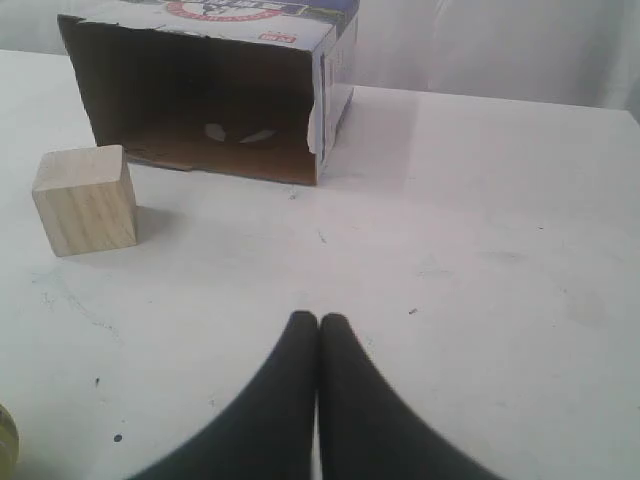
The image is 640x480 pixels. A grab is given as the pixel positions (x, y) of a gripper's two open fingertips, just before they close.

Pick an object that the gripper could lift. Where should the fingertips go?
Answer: [[33, 206], [145, 192]]

